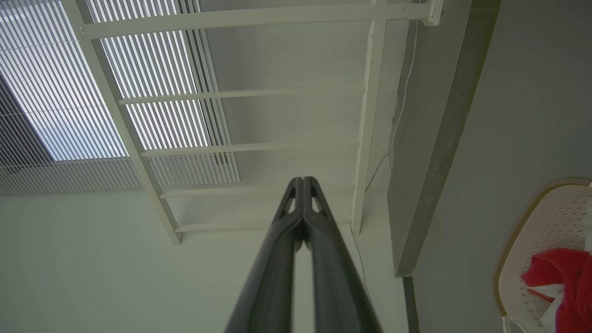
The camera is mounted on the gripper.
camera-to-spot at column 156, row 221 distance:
1106 mm
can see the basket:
True
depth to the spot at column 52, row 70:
889 mm
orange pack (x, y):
No orange pack in view
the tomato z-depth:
Not visible
